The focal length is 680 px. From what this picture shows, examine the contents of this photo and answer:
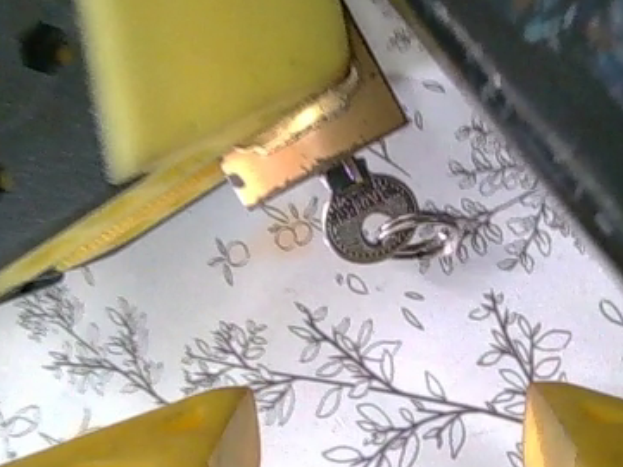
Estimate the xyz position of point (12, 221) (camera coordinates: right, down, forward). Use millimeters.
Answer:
(-34, -2, 82)

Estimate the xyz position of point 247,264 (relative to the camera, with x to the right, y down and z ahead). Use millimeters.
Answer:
(-14, 7, 155)

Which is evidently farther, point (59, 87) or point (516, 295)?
point (516, 295)

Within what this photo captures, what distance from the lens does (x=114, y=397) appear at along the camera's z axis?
0.541 ft

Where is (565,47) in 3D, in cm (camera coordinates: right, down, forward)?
(2.4, -1.8, 6.1)

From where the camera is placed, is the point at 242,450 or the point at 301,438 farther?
the point at 301,438

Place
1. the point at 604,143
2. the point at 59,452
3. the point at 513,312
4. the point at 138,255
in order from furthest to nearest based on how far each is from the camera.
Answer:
the point at 138,255, the point at 513,312, the point at 59,452, the point at 604,143

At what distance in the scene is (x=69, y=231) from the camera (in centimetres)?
8.6

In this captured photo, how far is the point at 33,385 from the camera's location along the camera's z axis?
6.99 inches

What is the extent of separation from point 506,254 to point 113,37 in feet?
0.270

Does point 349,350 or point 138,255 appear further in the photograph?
point 138,255

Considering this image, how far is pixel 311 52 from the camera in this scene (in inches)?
3.71

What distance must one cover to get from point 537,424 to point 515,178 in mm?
60

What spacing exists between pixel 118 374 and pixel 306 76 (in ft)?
0.330

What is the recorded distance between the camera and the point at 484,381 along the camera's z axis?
12.5 centimetres

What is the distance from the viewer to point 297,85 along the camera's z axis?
3.64 inches

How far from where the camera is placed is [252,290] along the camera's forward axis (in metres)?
0.153

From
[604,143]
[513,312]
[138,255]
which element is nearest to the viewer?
[604,143]

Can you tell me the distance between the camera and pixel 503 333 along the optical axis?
125 mm

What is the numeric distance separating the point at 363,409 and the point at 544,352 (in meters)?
0.037

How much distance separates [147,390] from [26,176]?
3.55 inches

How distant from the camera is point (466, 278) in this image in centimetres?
13.0
